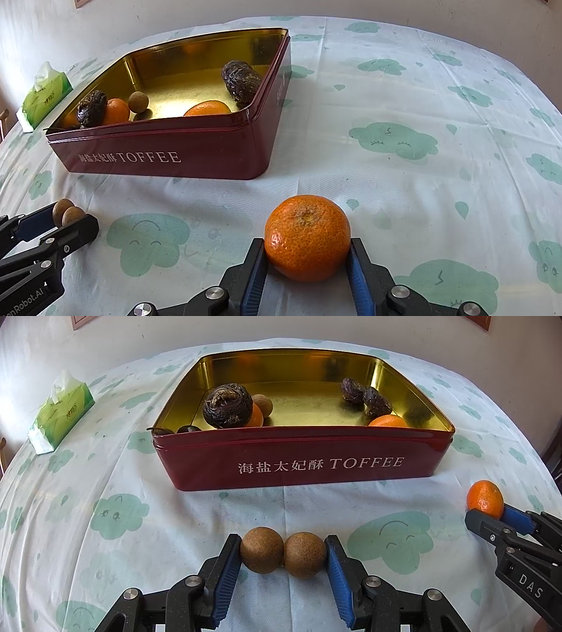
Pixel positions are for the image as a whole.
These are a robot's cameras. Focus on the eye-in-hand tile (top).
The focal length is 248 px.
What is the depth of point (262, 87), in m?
0.142
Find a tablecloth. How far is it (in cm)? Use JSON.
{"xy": [427, 192], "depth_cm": 15.3}
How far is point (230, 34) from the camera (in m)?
0.238
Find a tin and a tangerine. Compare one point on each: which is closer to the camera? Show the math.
Tin: pixel (166, 156), depth ≈ 14.7 cm
Tangerine: pixel (307, 236), depth ≈ 10.2 cm
Comparison: 10.2 < 14.7
Closer to the camera: tangerine
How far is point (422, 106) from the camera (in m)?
0.219
